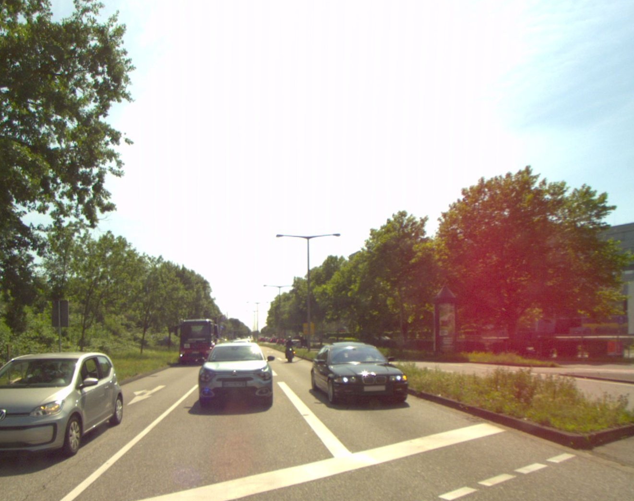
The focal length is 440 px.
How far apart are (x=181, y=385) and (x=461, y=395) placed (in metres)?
10.4

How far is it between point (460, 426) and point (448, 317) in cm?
2635

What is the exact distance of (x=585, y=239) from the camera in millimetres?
38986

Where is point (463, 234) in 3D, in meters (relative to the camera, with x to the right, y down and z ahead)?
(12.55, -0.89, 45.44)

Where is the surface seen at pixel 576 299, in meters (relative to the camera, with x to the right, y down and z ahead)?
(19.48, 4.40, 39.73)

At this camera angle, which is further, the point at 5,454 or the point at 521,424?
the point at 521,424

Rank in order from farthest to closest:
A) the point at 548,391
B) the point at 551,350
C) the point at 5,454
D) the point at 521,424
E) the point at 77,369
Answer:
the point at 551,350 > the point at 548,391 > the point at 521,424 > the point at 77,369 > the point at 5,454

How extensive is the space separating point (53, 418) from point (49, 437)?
36 centimetres

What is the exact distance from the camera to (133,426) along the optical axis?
7833 mm

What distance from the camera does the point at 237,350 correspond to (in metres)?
11.5

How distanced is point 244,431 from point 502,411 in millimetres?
4608

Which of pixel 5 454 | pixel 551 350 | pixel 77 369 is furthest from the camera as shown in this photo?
pixel 551 350

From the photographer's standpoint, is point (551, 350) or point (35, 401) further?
point (551, 350)

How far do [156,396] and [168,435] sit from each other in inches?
238

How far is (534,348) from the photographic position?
3825cm

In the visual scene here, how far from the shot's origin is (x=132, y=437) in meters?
6.85

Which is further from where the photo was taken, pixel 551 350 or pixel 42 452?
pixel 551 350

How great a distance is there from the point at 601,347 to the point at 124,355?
34.3 m

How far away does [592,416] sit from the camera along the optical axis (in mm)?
7776

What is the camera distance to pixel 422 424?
8315 mm

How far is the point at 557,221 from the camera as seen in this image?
4157 cm

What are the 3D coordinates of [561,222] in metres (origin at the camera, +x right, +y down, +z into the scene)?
(17.96, -1.46, 40.18)

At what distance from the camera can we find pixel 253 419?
8.83 metres
